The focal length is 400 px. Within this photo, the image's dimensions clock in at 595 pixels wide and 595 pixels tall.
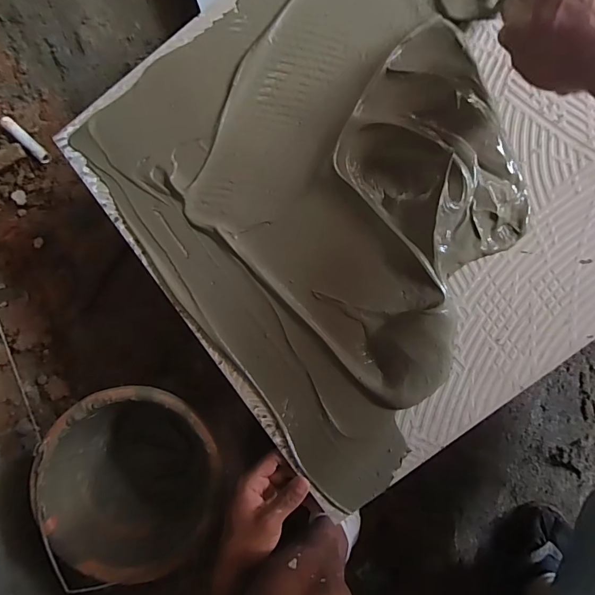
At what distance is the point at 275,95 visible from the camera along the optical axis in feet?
1.61

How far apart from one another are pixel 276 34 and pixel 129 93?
0.20 metres

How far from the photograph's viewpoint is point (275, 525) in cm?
43.7

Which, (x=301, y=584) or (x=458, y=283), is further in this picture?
(x=458, y=283)

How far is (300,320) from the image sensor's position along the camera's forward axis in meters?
0.48

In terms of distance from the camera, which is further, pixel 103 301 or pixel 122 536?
pixel 103 301

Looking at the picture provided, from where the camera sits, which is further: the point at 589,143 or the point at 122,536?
the point at 122,536

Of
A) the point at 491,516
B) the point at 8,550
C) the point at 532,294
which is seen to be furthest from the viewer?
the point at 491,516

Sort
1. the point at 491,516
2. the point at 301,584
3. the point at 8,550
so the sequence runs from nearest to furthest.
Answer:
the point at 301,584 < the point at 8,550 < the point at 491,516

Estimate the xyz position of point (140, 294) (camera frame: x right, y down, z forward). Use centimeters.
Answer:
(-28.2, -0.4, 71.6)

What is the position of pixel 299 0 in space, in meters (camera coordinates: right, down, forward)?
(0.002, -0.361, 0.493)

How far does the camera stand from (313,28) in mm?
492

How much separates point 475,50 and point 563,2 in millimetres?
142

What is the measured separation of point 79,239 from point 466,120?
2.075ft

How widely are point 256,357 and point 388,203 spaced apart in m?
0.24

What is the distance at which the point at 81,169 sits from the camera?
0.51m

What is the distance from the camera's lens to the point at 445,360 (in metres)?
0.46

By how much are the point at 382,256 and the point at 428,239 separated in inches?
2.10

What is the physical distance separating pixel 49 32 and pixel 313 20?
502mm

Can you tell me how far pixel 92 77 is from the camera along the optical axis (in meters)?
0.70

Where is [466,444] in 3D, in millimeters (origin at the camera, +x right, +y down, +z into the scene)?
(274, 239, 648)

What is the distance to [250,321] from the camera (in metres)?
0.49

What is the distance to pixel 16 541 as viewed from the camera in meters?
0.59
